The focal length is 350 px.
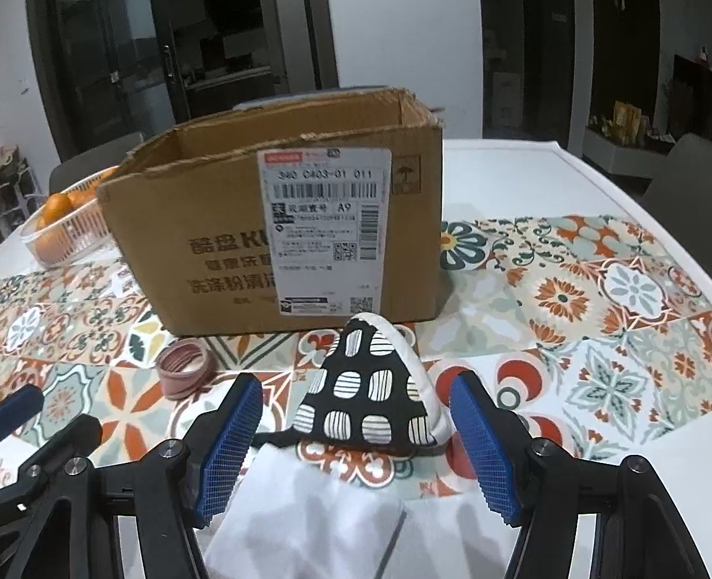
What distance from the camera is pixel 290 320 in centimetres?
26.3

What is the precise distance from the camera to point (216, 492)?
0.243 feet

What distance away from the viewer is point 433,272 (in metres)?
0.236

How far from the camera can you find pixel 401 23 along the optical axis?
1044mm

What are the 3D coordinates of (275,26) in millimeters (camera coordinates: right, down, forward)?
(-359, -1174, 1229)

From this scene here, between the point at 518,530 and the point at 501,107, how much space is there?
3589 millimetres

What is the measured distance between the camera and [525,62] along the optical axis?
259.7cm

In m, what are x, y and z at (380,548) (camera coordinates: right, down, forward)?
(0.012, 0.128, 0.139)

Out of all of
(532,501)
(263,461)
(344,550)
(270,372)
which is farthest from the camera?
(270,372)

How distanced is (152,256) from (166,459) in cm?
19.0

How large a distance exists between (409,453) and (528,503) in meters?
0.137

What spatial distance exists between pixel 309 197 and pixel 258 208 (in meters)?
0.032

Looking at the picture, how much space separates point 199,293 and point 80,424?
0.466 ft

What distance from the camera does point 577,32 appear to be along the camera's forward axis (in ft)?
5.355

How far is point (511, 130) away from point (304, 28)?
2557 millimetres

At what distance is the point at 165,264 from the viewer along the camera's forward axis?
22.5 centimetres

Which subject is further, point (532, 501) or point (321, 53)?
point (321, 53)

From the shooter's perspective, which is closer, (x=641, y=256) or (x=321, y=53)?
(x=641, y=256)

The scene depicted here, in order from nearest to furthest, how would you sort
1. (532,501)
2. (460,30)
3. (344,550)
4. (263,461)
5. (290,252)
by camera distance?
(532,501), (344,550), (263,461), (290,252), (460,30)

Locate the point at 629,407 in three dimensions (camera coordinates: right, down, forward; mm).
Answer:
(191, 83, 181)

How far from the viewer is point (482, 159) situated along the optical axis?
1.706ft

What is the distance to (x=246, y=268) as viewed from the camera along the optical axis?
22.9cm

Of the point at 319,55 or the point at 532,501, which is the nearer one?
the point at 532,501
